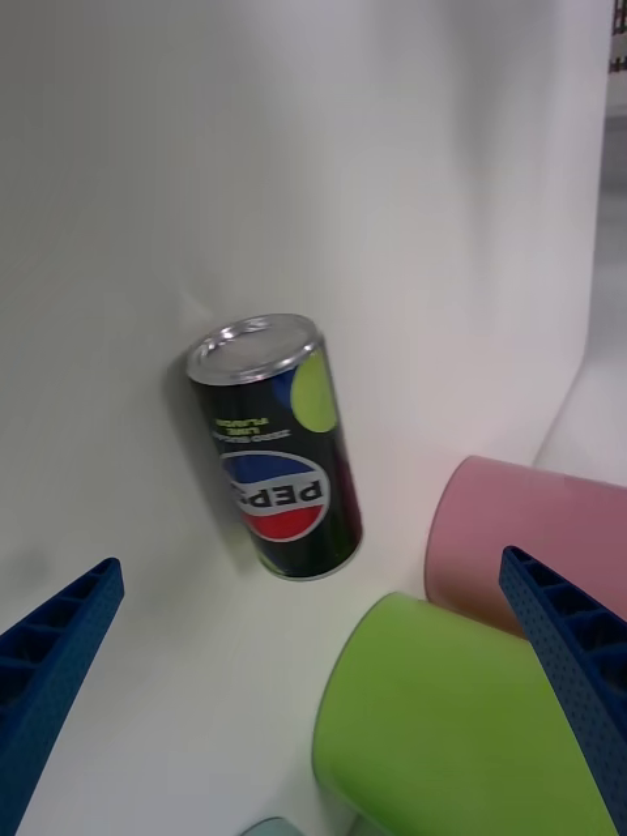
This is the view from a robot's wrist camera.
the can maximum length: 11.5 centimeters
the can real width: 4.8 centimeters
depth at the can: 18.4 centimeters
